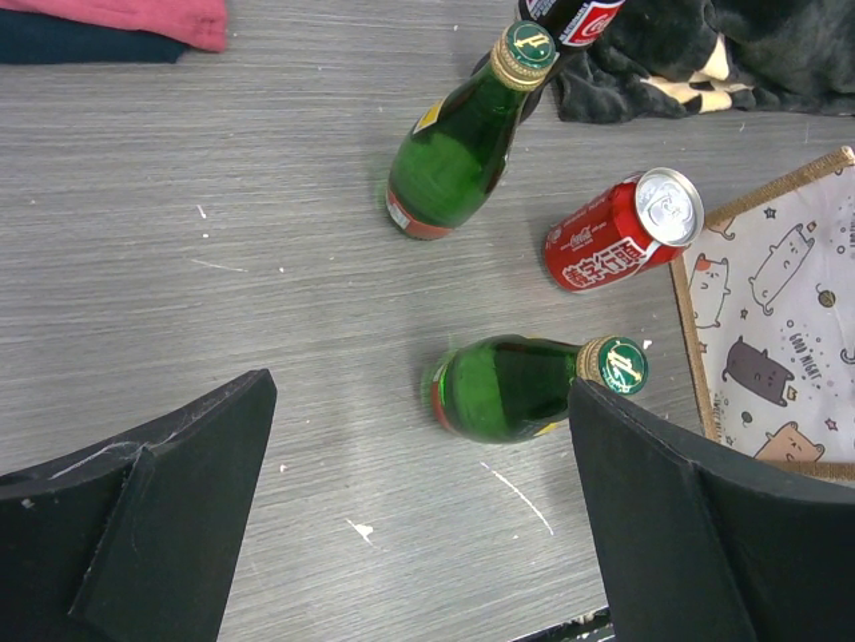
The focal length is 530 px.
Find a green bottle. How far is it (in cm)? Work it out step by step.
Location: (449, 161)
Opposite edges: (436, 103), (507, 153)
Apparent span = √((507 − 436)² + (153 − 103)²) = 87 px
Real span ≈ 5.0 cm
Distance = focal length × real span / apparent span = 530 × 5.0 / 87 = 30.5 cm
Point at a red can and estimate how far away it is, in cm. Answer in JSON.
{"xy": [643, 224], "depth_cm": 33.0}
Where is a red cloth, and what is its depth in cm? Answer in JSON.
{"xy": [194, 23], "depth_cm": 35.8}
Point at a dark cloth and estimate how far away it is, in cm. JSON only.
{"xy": [782, 56], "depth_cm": 47.6}
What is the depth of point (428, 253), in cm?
40.7
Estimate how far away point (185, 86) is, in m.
0.375
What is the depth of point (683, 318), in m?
0.466
